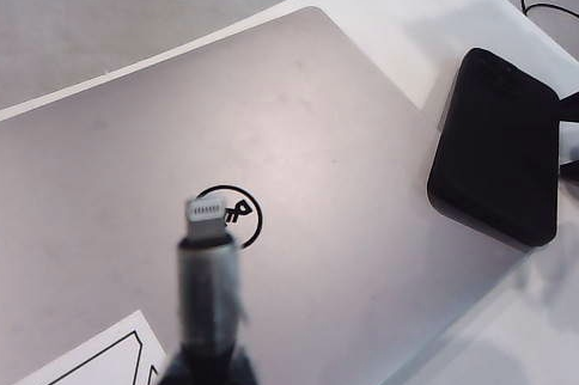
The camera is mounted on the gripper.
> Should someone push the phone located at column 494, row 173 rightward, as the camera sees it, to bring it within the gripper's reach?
No
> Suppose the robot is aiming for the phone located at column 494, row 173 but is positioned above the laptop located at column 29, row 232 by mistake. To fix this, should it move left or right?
Right
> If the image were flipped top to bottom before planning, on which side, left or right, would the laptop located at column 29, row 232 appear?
Left
